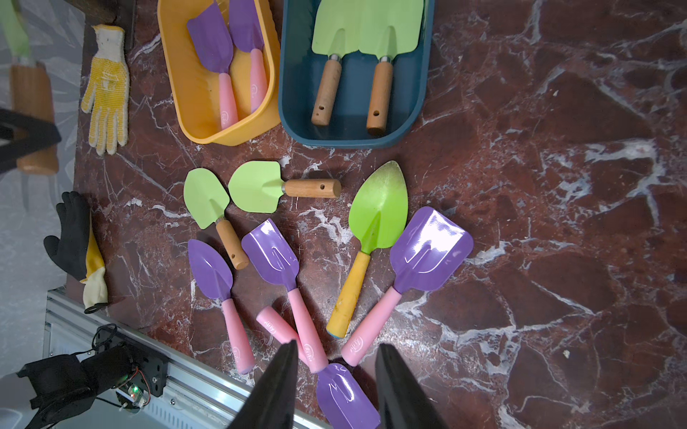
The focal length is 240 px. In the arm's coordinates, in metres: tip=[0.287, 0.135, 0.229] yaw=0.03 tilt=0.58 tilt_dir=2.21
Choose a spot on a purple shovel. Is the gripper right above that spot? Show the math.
Purple shovel: at (433, 246)
Where the gripper would land: (398, 262)
Error right in the picture ≈ 0.039 m
Error up in the picture ≈ 0.020 m
Picture right, in the arm's axes = (cos(yaw), sin(yaw)) = (cos(0.03), sin(0.03)) = (1.000, 0.030)
Picture up, in the arm's axes = (-sin(yaw), cos(yaw)) = (-0.030, 1.000)
Move = error right × picture right + error up × picture up = 0.039 × (1.000, 0.030) + 0.020 × (-0.030, 1.000) = (0.038, 0.021) m
Target = tip + move = (0.287, 0.135) + (0.038, 0.021) = (0.325, 0.156) m
Distance to move = √(0.038² + 0.021²) = 0.043 m
Lined up (within 0.02 m)? 0.043 ≥ 0.02, so no
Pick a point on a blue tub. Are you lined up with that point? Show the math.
Blue tub: at (301, 67)
Where the gripper would land: (398, 262)
Error right in the picture ≈ -0.123 m
Error up in the picture ≈ 0.235 m
Picture right, in the arm's axes = (cos(yaw), sin(yaw)) = (cos(0.03), sin(0.03)) = (1.000, 0.030)
Picture up, in the arm's axes = (-sin(yaw), cos(yaw)) = (-0.030, 1.000)
Move = error right × picture right + error up × picture up = -0.123 × (1.000, 0.030) + 0.235 × (-0.030, 1.000) = (-0.130, 0.231) m
Target = tip + move = (0.287, 0.135) + (-0.130, 0.231) = (0.157, 0.366) m
Distance to move = √((-0.130)² + 0.231²) = 0.265 m
Lined up (within 0.02 m)? 0.265 ≥ 0.02, so no
